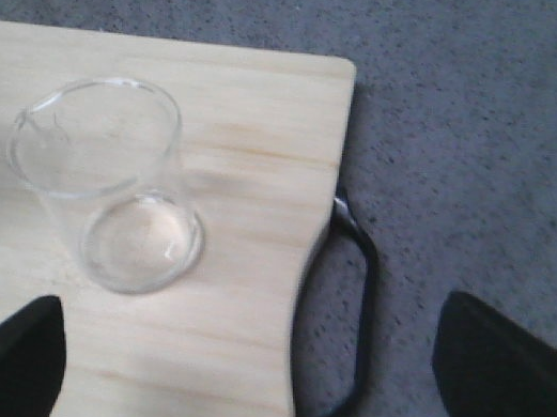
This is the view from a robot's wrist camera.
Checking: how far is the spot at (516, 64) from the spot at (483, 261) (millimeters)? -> Best guess: 133 millimeters.
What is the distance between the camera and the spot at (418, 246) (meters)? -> 0.216 meters, roughly.
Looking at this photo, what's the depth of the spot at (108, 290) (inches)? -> It's about 7.3 inches away.
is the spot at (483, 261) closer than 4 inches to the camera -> No.
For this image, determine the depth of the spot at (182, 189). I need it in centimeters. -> The camera is 21.2 centimeters from the spot at (182, 189).
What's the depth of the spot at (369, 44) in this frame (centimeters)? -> 30.0 centimeters or so.
